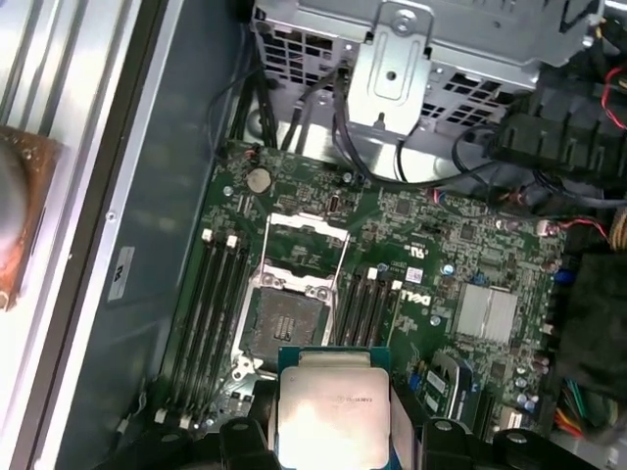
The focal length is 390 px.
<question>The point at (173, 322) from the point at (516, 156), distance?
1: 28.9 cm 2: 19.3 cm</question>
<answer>1</answer>
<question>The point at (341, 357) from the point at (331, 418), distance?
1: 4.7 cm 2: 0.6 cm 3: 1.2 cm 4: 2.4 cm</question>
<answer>4</answer>
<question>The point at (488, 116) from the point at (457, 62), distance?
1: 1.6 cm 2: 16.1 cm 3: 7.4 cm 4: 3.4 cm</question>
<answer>3</answer>
